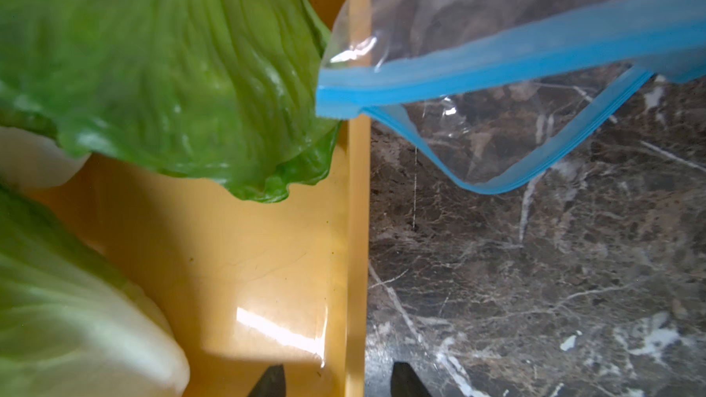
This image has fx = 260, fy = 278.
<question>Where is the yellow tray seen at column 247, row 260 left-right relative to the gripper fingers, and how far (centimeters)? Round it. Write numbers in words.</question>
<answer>Six centimetres left</answer>
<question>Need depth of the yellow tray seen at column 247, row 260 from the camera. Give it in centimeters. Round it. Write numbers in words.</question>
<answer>Eighteen centimetres</answer>
